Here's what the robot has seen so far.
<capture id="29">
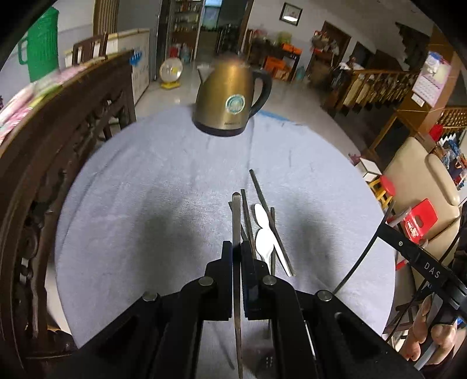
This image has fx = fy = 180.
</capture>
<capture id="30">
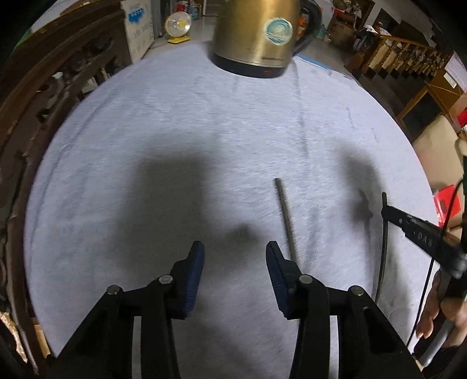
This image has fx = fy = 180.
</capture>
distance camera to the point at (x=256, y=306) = 0.13 meters
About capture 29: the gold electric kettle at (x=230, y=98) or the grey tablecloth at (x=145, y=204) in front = The grey tablecloth
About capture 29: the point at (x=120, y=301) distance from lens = 0.21 meters
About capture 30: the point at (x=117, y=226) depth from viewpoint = 0.14 meters
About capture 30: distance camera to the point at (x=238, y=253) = 0.15 meters
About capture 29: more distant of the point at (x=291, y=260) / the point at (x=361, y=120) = The point at (x=361, y=120)
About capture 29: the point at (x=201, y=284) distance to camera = 0.07 meters
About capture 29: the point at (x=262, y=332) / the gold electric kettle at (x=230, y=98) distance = 0.49 meters
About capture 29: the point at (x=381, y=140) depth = 1.62 meters
